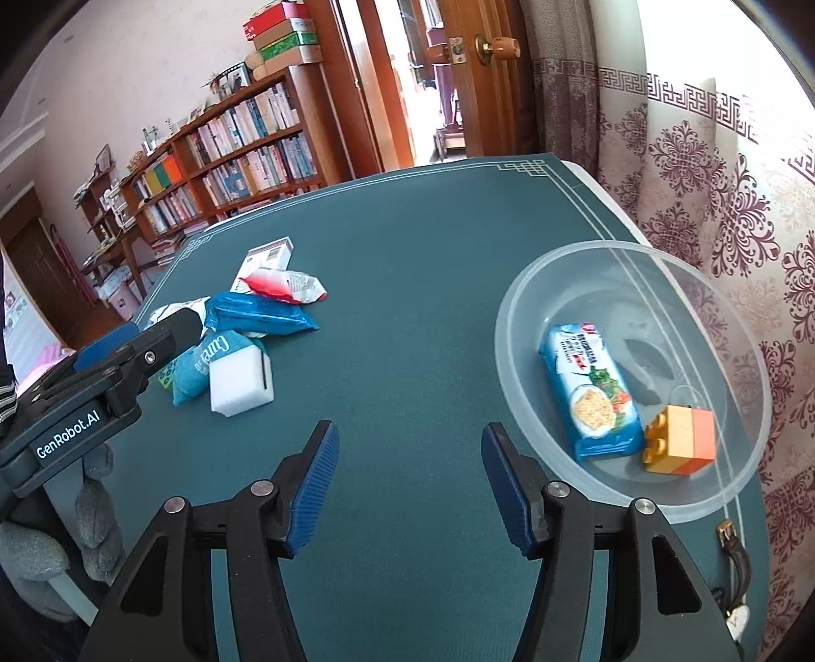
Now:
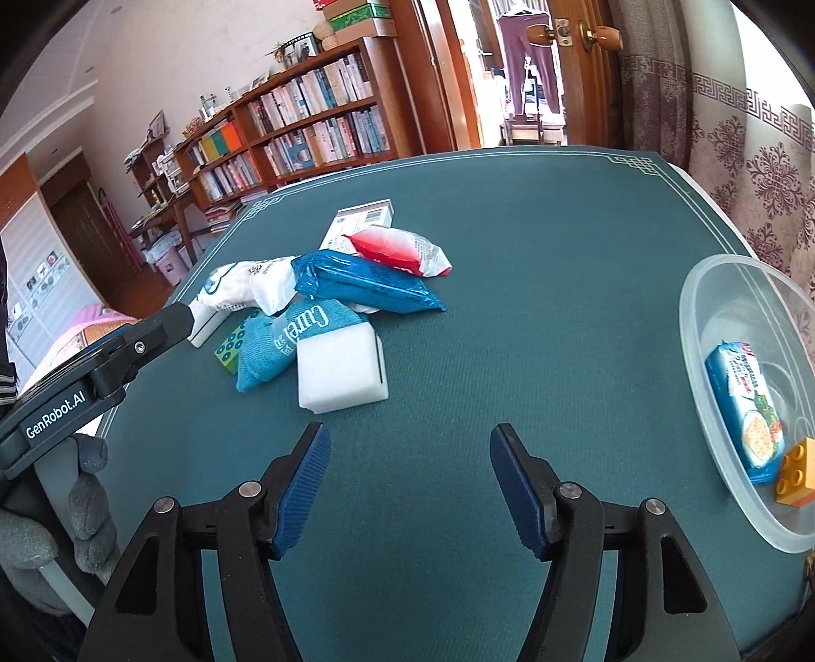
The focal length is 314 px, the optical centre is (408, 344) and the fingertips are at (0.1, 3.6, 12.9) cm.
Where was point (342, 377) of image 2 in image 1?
[238, 387]
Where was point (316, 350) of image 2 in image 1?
[221, 369]
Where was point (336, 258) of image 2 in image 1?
[232, 299]
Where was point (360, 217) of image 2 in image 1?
[264, 256]
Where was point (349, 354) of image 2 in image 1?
[242, 369]
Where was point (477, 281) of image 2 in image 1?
[349, 301]
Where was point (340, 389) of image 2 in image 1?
[238, 397]
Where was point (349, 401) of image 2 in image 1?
[246, 404]
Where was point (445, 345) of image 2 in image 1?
[316, 356]
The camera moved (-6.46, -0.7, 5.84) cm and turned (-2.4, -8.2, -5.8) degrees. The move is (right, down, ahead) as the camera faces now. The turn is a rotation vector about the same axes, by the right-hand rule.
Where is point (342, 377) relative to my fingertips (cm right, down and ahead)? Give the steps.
Match in image 1: (238, 387)
Lens distortion: too large to triangulate
Estimated depth ≈ 17.5 cm
Right of the camera = (x - centre x) · depth / focal length = (342 - 408) · 17.5 / 314 = -3.7 cm
Down from the camera = (y - centre y) · depth / focal length = (377 - 344) · 17.5 / 314 = 1.8 cm
Offset = (right, down, depth) - fingertips = (-3.7, 1.8, 17.5) - (0.1, 3.6, 12.9) = (-3.8, -1.8, 4.6) cm
Between the fingers? no
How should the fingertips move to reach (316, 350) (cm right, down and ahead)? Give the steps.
Match in image 1: (221, 369)
Lens distortion: too large to triangulate
Estimated depth ≈ 18.7 cm
Right of the camera ≈ -5.7 cm
Down from the camera ≈ 0.3 cm
Offset = (right, down, depth) - fingertips = (-5.7, 0.3, 18.7) - (0.1, 3.6, 12.9) = (-5.8, -3.3, 5.8) cm
Between the fingers? no
